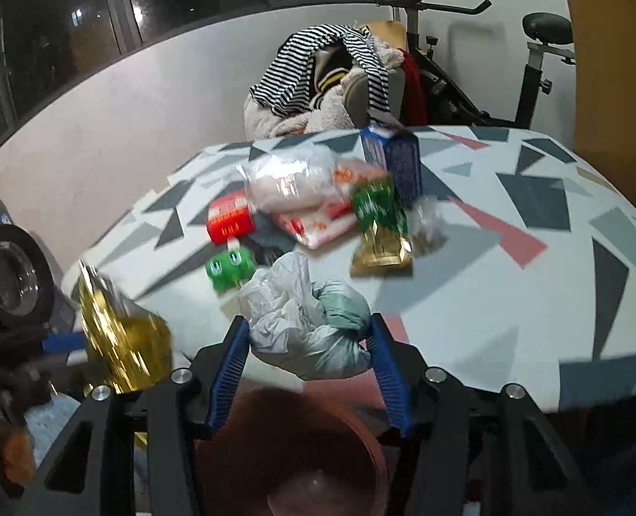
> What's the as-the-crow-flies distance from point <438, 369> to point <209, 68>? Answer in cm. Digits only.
130.3
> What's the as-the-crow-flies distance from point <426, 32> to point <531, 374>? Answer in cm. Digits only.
161.7
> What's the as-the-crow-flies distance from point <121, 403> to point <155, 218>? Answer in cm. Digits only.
47.4
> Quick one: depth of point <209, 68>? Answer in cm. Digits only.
93.9
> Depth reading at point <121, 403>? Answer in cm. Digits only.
6.2
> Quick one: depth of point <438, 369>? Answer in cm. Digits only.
7.6
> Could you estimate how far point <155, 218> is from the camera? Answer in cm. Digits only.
45.4
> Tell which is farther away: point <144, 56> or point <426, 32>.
point <426, 32>
